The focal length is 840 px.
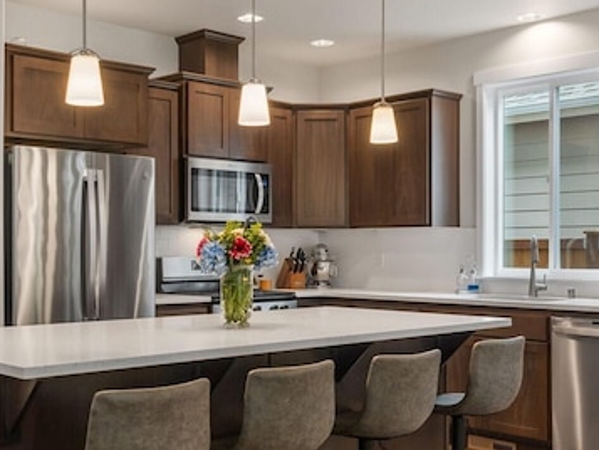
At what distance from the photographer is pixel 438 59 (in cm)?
643

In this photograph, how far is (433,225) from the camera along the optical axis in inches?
237

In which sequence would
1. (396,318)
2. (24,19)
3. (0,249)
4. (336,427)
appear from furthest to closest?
(24,19) → (0,249) → (396,318) → (336,427)

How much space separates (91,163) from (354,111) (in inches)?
97.0

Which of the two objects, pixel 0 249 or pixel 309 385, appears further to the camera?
pixel 0 249

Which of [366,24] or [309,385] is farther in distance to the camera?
[366,24]

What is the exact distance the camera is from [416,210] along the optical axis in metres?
6.10

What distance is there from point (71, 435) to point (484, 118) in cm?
428

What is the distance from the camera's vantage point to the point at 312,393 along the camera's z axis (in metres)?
2.69

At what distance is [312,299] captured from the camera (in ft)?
20.5

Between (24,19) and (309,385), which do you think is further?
(24,19)

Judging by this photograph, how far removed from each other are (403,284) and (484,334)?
1.23 metres

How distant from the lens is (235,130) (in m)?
6.09

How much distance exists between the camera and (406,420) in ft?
10.0

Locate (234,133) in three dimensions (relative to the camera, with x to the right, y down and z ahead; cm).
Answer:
(-47, -66, 608)

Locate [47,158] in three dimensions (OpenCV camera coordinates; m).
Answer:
(-1.38, -0.36, 4.60)

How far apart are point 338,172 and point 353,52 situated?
976 millimetres

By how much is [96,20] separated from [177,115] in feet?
2.73

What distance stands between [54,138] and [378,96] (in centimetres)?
287

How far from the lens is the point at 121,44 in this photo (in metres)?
5.85

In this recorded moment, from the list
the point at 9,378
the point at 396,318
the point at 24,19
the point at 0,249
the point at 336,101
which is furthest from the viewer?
the point at 336,101

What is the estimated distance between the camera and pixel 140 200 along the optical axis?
198 inches

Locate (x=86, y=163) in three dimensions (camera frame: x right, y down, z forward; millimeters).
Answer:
(-1212, -348, 4764)
